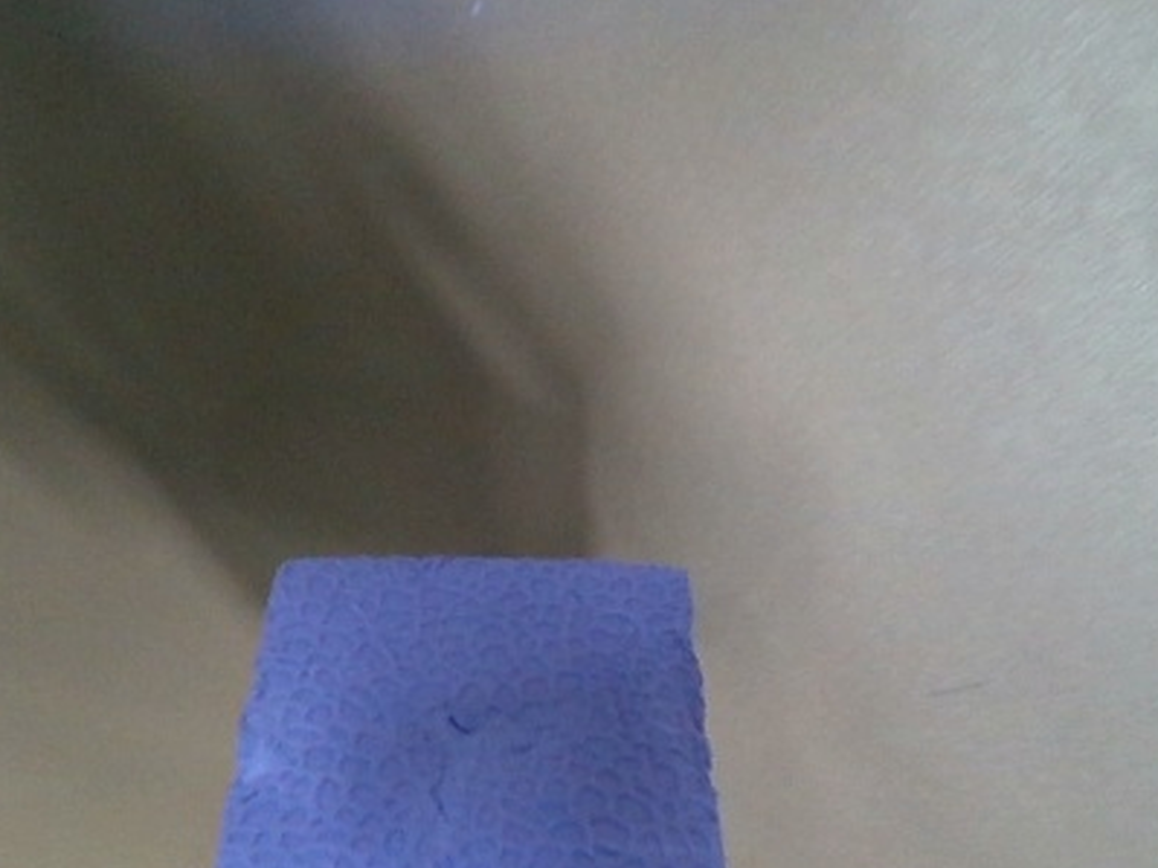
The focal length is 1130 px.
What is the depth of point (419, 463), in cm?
20.9
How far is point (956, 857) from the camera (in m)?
0.229
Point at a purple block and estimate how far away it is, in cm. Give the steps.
Pixel: (474, 837)
Endpoints: (222, 853), (721, 853)
Size in pixels = 721 - 222 = 499 px
Physical size ≈ 5.6 cm
Depth = focal length · physical size / size in pixels = 1130 · 5.6 / 499 = 12.7 cm
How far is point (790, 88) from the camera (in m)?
0.170
